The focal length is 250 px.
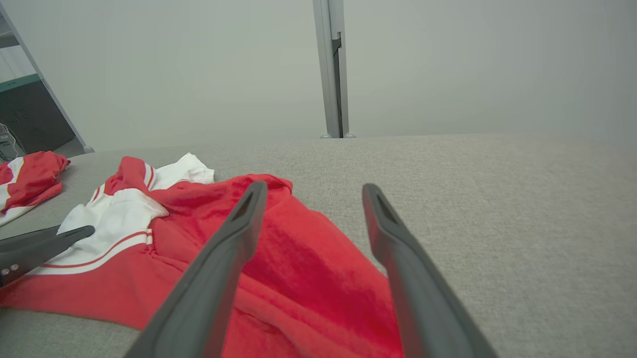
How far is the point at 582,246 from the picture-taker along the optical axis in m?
0.174

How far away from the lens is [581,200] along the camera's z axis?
0.213 meters

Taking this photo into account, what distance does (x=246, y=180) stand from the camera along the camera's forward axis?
23.0 cm

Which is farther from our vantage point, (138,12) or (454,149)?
(138,12)

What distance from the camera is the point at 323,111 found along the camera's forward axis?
0.660 m

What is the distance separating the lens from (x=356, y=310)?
0.142 meters

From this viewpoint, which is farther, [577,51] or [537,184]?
[577,51]

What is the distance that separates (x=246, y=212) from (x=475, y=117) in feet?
2.219

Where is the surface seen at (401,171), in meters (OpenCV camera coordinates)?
(0.100, -0.005, 0.285)

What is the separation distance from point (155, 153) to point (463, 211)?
0.491 meters

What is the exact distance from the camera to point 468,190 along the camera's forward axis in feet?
0.798

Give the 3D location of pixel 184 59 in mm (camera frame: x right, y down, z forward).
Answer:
(-360, -315, 649)

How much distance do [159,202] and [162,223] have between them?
0.136 ft

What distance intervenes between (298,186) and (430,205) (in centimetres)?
13.9

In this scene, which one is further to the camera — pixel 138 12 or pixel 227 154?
pixel 138 12

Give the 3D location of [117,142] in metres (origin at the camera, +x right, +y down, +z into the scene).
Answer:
(-0.734, -0.119, 0.868)

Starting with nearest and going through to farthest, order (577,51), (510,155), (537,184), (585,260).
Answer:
(585,260), (537,184), (510,155), (577,51)

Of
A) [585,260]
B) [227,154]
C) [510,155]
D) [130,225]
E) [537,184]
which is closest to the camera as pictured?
[585,260]

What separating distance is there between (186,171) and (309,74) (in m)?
0.424

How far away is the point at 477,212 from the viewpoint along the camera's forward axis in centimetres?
21.6

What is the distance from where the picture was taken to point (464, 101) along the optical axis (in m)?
0.578

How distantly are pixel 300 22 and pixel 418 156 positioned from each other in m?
0.440

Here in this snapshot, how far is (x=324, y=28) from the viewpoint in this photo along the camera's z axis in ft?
1.814
